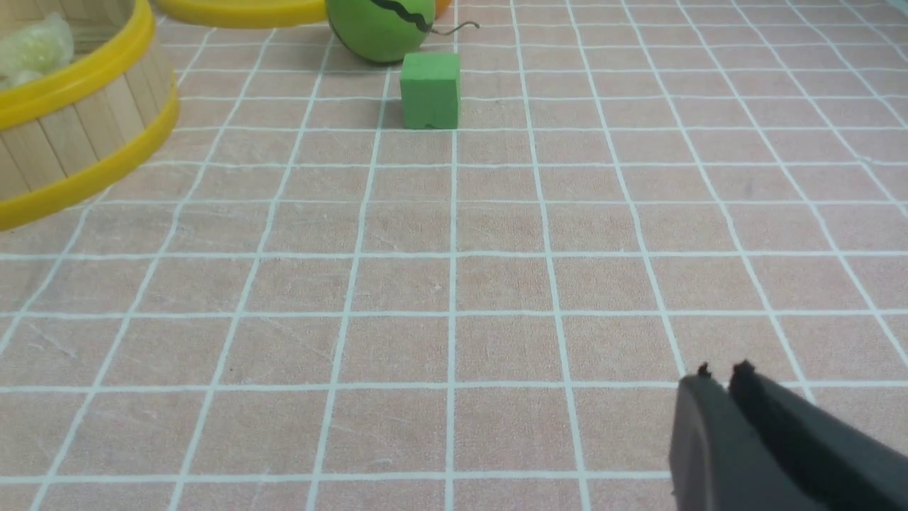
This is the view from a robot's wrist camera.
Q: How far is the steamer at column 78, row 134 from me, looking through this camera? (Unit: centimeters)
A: Estimated at 33.5 centimeters.
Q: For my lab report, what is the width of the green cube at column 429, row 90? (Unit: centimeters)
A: 3.5 centimeters, roughly.
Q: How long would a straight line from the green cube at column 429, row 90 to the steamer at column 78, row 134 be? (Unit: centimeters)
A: Approximately 19.0 centimeters.
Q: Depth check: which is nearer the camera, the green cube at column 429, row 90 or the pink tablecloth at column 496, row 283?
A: Pretty sure it's the pink tablecloth.
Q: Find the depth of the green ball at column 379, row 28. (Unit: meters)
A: About 0.430 meters from the camera.
